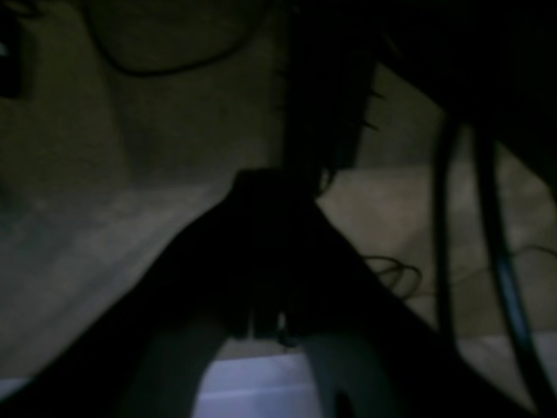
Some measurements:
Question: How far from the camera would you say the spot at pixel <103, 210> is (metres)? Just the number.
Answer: 0.672

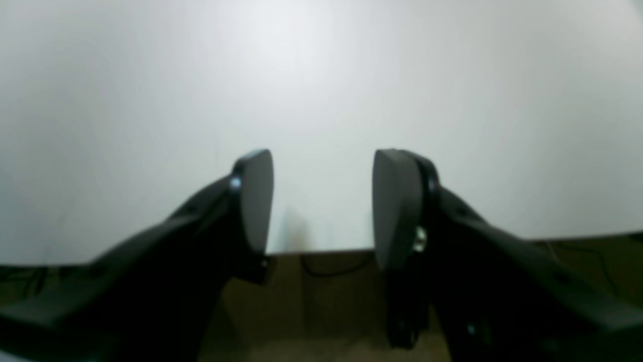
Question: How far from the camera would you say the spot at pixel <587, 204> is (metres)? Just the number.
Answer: 0.166

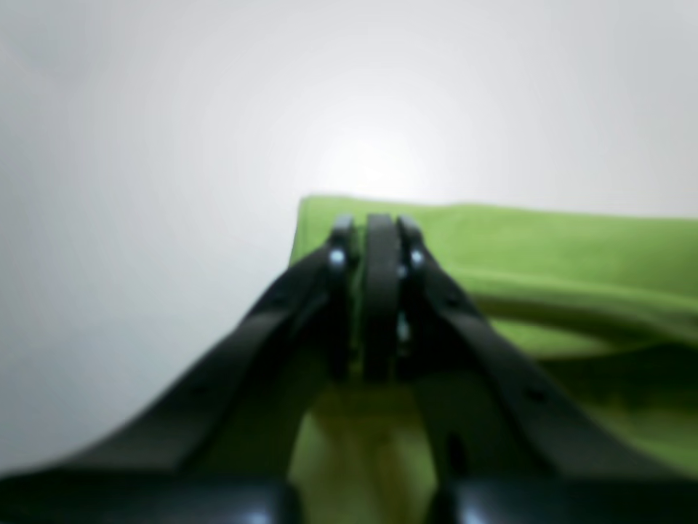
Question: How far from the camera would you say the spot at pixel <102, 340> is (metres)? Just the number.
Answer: 0.190

